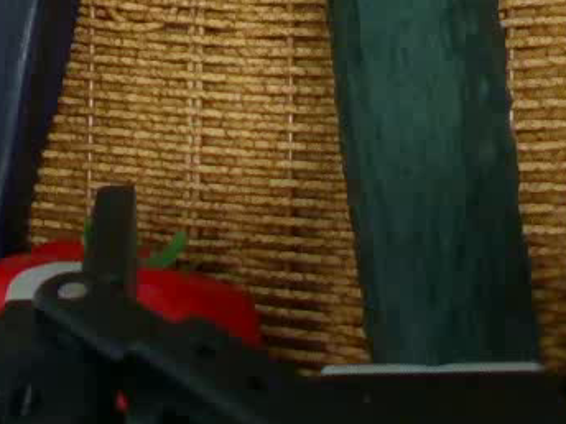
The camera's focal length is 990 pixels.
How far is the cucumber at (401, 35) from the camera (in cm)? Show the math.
Physical size ≈ 3.6 cm
Edges: (333, 44), (501, 24)
Size in the image = √((501 − 333)² + (44 − 24)²) = 169 px
Depth = focal length × physical size ÷ size in the image = 990 × 3.6 ÷ 169 = 21.1 cm
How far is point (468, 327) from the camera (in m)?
0.200
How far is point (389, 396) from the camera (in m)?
0.114
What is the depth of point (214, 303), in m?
0.244
